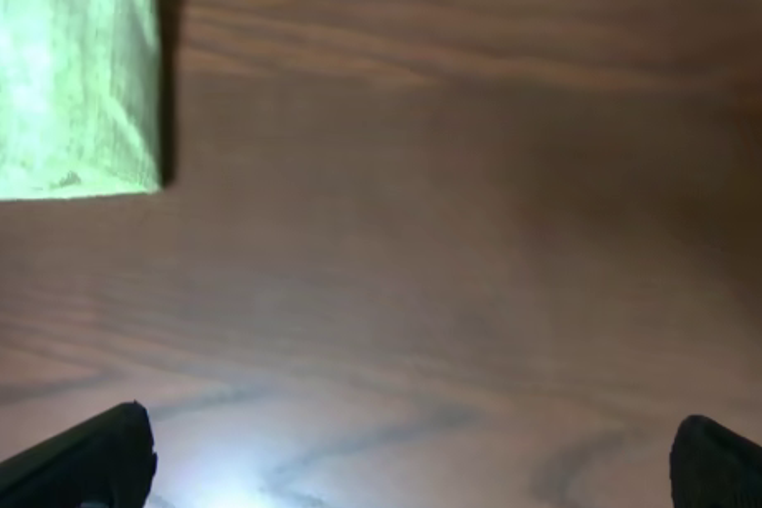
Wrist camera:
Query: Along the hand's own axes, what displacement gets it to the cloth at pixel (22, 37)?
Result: 21.0 centimeters to the left, 6.0 centimeters up, 23.7 centimeters forward
